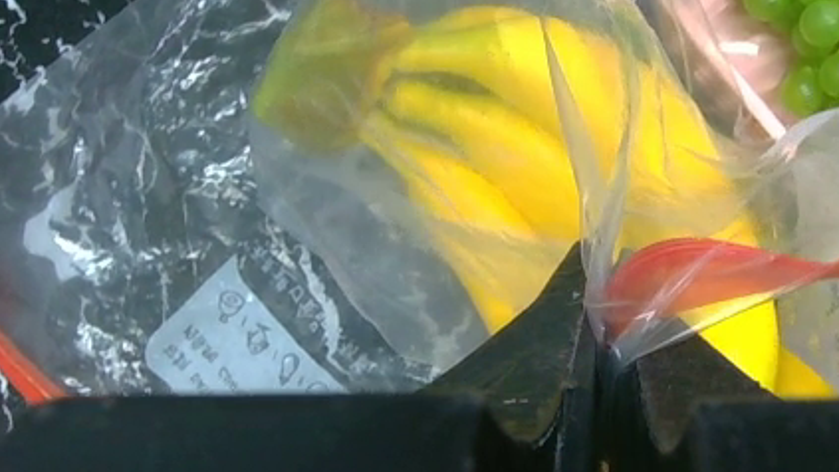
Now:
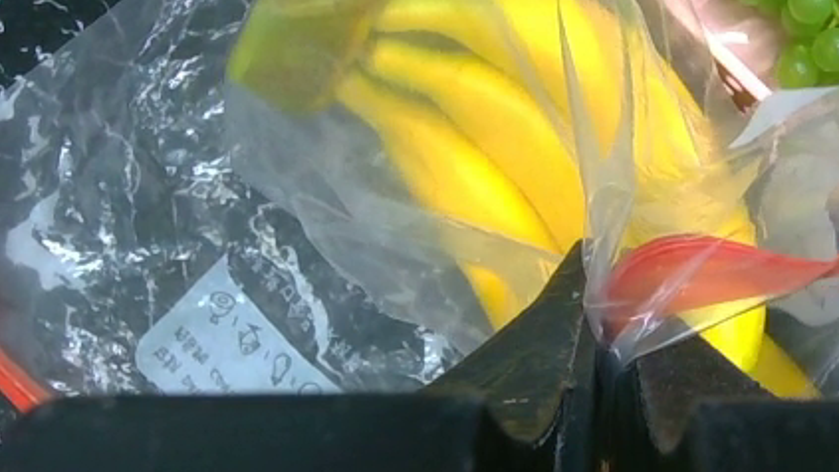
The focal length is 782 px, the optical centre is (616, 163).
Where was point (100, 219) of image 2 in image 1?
[112, 217]
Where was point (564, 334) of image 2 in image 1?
on the gripper
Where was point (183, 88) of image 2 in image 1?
[195, 89]
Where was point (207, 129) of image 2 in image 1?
[218, 131]
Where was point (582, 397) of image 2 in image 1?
on the gripper
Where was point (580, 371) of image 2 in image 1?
on the gripper
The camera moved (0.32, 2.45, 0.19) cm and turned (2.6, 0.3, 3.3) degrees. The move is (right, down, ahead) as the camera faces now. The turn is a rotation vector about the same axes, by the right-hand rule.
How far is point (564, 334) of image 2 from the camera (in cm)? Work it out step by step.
In image 1: it moves with the camera, so can't triangulate
Depth by eye ≈ 9.7 cm
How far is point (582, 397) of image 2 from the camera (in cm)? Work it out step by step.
In image 1: it moves with the camera, so can't triangulate
Depth by eye ≈ 8.1 cm
